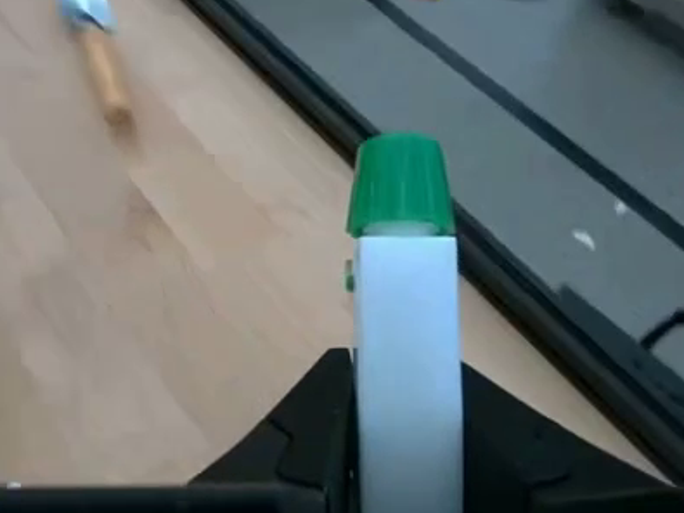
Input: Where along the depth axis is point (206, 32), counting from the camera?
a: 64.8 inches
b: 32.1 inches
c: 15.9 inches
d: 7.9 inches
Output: c
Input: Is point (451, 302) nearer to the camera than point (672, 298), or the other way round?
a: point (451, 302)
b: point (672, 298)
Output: a
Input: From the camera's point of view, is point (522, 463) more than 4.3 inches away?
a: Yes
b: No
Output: b
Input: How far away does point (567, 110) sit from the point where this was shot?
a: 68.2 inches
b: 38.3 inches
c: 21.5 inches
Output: a
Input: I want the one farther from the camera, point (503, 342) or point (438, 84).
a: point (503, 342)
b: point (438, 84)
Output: b
